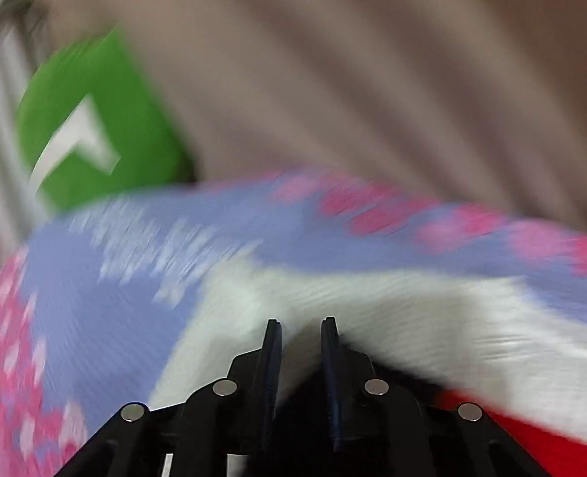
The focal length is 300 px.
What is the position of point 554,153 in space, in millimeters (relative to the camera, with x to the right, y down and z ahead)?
(183, -63, 146)

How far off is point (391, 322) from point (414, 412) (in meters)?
0.07

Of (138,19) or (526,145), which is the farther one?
(138,19)

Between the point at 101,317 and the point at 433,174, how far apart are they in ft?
0.97

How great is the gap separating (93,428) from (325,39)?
31.1cm

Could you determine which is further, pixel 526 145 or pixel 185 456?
pixel 526 145

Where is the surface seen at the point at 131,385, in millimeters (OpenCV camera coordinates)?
(-103, 91, 153)

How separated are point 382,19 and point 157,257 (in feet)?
0.77

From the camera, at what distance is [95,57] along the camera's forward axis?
298 mm

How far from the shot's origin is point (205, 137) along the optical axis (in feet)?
1.09

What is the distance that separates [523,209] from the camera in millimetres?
193

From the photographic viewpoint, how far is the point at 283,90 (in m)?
0.24

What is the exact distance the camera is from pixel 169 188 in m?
0.38

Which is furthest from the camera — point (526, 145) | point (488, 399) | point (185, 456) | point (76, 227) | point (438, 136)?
point (76, 227)

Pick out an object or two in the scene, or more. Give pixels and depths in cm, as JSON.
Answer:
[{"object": "bedsheet", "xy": [108, 278], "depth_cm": 22.8}]

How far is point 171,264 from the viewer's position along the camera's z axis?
0.21 metres

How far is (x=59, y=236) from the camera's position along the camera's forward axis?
35.7cm

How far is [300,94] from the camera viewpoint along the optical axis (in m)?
0.24
